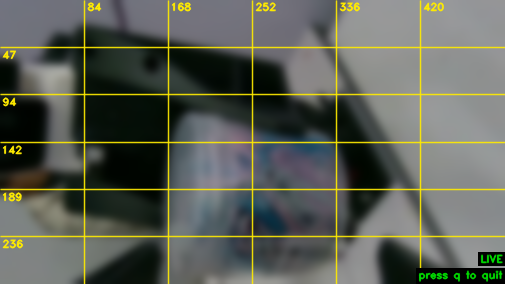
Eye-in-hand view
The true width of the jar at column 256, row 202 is 0.049 m.
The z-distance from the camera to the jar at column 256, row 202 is 0.131 m.
